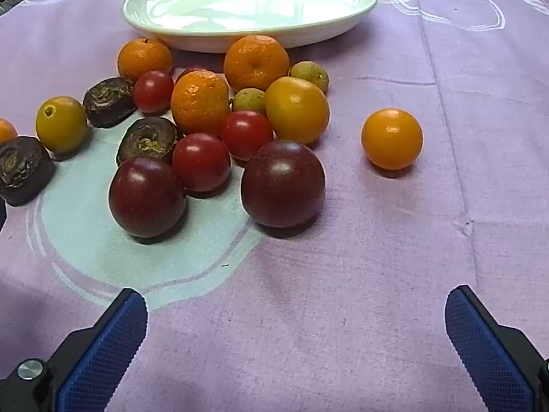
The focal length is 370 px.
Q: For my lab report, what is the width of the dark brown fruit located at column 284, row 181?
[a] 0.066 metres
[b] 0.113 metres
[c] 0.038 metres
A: c
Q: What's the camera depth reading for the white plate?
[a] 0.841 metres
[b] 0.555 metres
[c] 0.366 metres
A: c
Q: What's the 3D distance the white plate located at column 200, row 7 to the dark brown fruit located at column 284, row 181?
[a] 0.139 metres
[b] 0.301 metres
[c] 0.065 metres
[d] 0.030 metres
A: b
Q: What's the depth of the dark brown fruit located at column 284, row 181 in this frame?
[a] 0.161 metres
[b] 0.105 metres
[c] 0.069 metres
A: a
